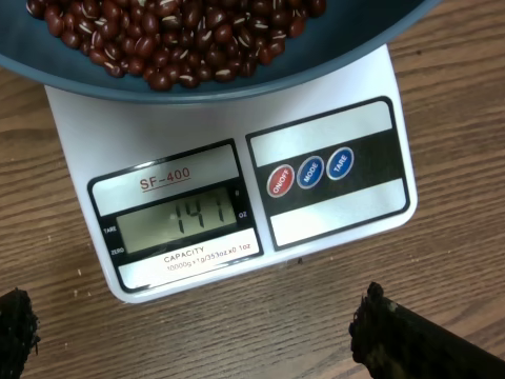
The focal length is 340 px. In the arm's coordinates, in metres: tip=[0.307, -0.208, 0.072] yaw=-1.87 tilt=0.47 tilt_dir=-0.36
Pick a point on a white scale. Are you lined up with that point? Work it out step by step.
White scale: pixel (225, 187)
Spot straight below the gripper: (195, 264)
Error right in the image ≈ 0.012 m
Error up in the image ≈ 0.035 m
Image right, in the arm's axes = (cos(yaw), sin(yaw)) = (cos(-1.87), sin(-1.87)) = (-0.295, -0.956)
Image up, in the arm's axes = (-sin(yaw), cos(yaw)) = (0.956, -0.295)
Move = error right × image right + error up × image up = 0.012 × (-0.295, -0.956) + 0.035 × (0.956, -0.295) = (0.030, -0.022) m
New position = tip + move = (0.307, -0.208) + (0.030, -0.022) = (0.337, -0.230) m
Length of the move = √(0.030² + (-0.022)²) = 0.037 m
Lined up (within 0.02 m)? 0.037 ≥ 0.02, so no
